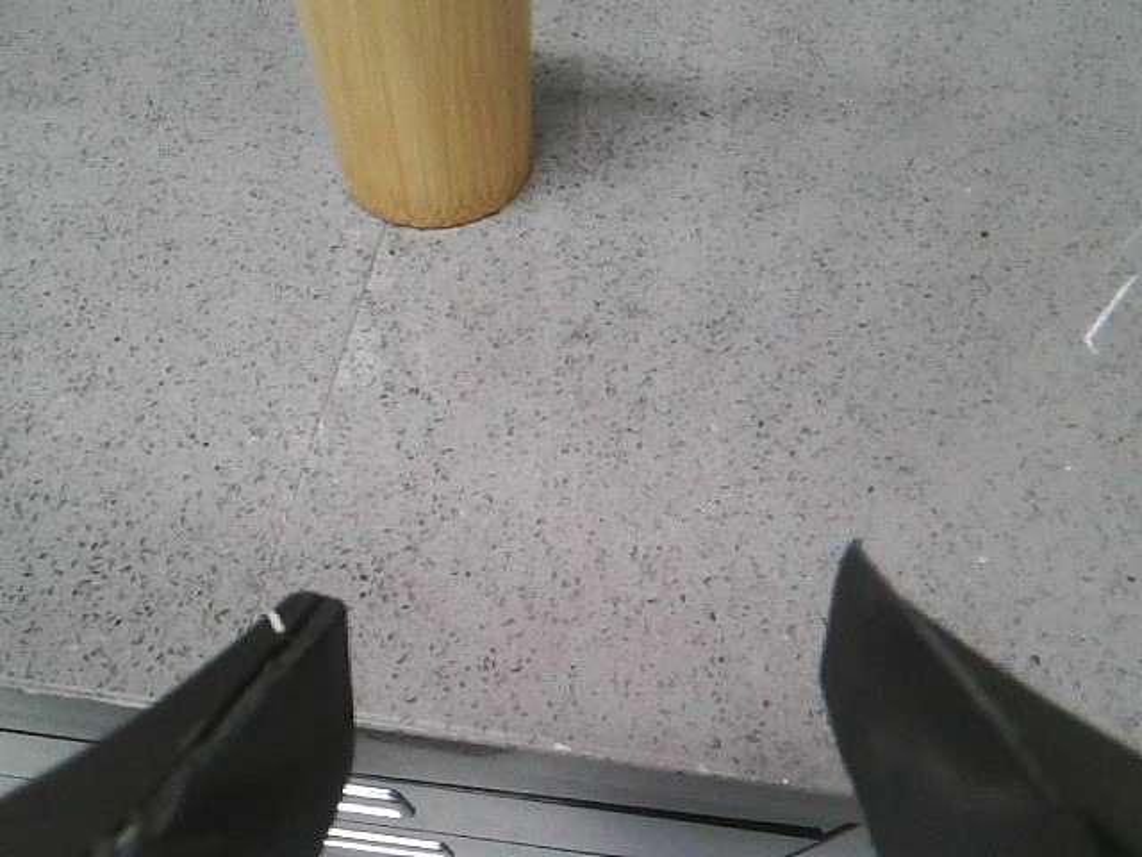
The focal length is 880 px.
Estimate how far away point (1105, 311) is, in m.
0.333
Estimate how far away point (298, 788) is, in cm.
9.8
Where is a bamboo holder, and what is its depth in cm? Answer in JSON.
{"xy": [422, 79], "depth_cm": 29.1}
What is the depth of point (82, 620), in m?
0.264
